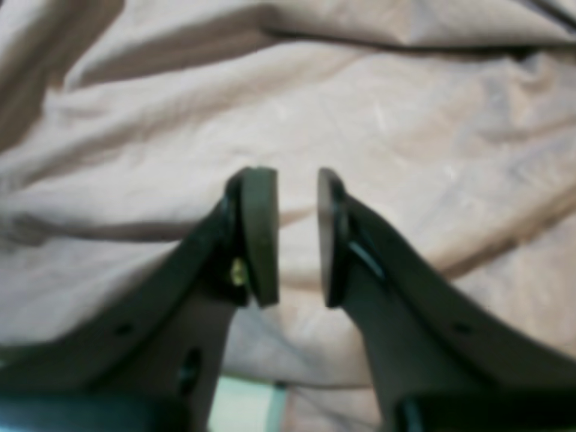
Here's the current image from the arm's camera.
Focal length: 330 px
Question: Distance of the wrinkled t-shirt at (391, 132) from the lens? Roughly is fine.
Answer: 18 cm

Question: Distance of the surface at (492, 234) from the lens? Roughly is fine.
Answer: 16 cm

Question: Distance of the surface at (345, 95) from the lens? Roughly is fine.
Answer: 19 cm

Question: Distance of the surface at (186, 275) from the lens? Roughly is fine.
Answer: 7 cm

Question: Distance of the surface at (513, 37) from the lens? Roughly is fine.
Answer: 17 cm

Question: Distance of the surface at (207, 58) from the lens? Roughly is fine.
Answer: 21 cm

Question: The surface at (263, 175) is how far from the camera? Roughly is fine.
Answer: 10 cm

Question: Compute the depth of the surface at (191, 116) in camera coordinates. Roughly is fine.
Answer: 20 cm

